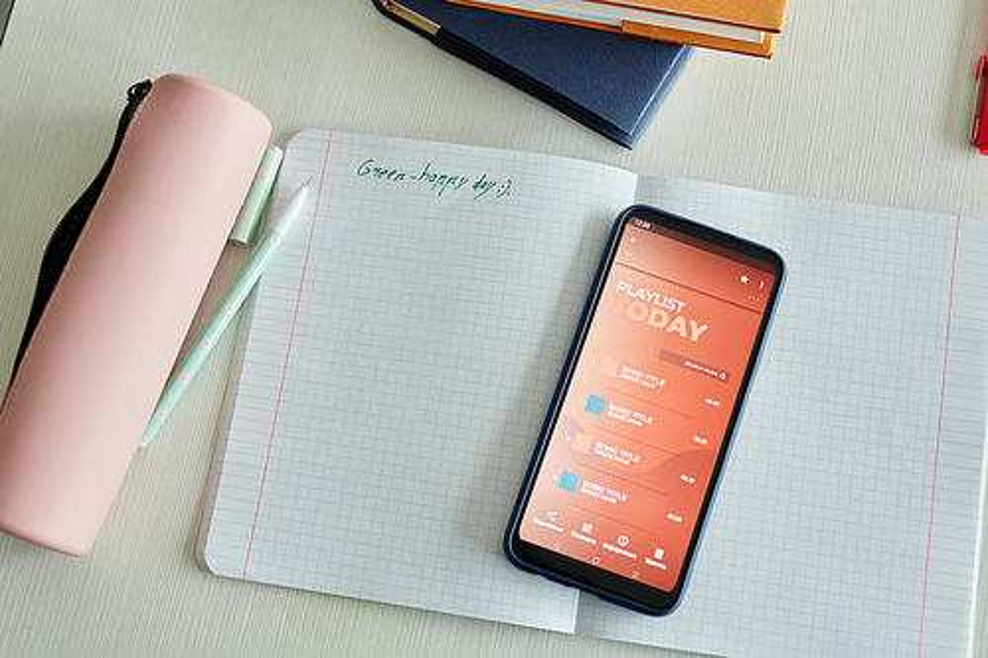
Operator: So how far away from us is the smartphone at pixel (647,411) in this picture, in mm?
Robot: 417 mm or so.
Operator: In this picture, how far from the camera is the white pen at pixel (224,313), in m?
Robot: The depth is 0.428 m.
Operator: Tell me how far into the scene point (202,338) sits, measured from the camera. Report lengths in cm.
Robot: Close to 42.7 cm.
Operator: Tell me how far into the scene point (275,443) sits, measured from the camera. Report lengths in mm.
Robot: About 425 mm.
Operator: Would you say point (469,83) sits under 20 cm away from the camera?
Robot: No
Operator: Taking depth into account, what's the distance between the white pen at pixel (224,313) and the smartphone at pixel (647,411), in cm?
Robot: It's about 17.9 cm.
